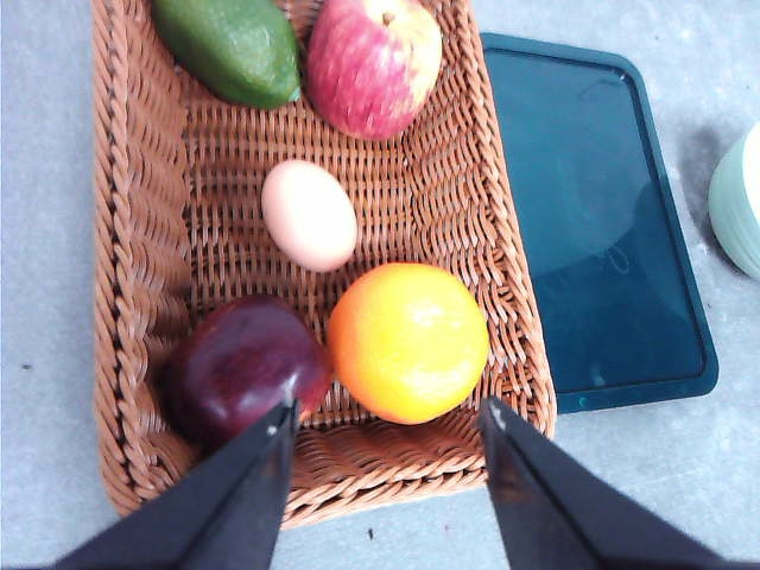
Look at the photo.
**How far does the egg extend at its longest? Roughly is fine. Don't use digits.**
Six centimetres

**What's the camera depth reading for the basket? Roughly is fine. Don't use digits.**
Twenty-two centimetres

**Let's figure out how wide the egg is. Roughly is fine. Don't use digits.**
Four centimetres

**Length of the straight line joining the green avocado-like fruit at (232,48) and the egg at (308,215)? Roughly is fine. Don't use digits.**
Nine centimetres

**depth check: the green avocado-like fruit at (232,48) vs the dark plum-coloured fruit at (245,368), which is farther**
The green avocado-like fruit

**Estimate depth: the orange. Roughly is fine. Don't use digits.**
Twenty-four centimetres

